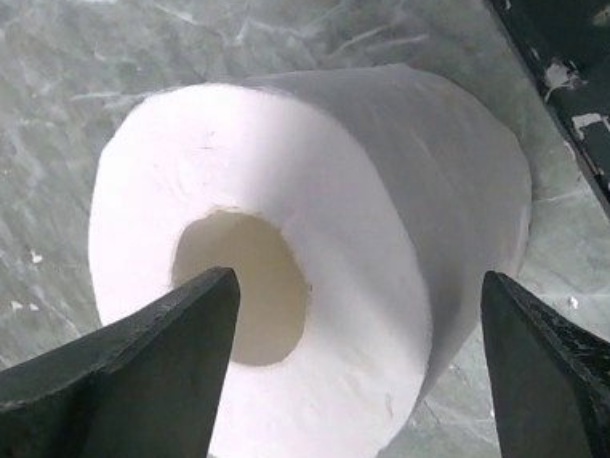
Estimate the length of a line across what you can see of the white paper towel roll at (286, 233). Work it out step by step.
Actual size: about 10.0 cm
Edges: (128, 117), (453, 356)
Size in pixels = sqrt((453 - 128)^2 + (356 - 117)^2) = 403 px
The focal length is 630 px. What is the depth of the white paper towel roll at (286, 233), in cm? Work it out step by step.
Depth = focal length * actual size / size in pixels = 630 * 10.0 / 403 = 15.6 cm
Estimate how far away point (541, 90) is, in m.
0.212
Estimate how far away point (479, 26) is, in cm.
21.6
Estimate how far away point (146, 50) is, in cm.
27.9
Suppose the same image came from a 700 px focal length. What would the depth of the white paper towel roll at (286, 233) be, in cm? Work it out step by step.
Depth = focal length * actual size / size in pixels = 700 * 10.0 / 403 = 17.4 cm
